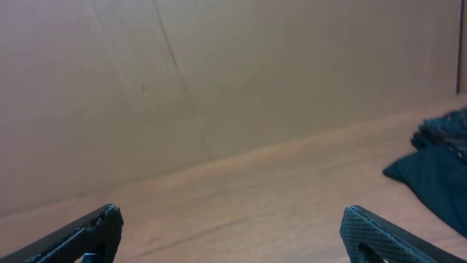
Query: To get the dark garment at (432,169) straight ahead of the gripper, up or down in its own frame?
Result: down
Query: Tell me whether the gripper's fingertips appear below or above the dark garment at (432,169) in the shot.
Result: below
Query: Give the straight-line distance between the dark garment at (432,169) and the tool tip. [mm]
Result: 422 millimetres
